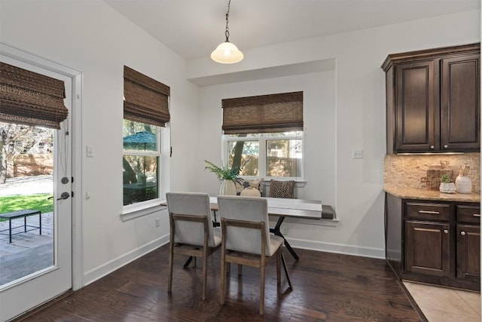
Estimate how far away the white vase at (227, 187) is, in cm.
284.4
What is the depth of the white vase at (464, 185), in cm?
259.6
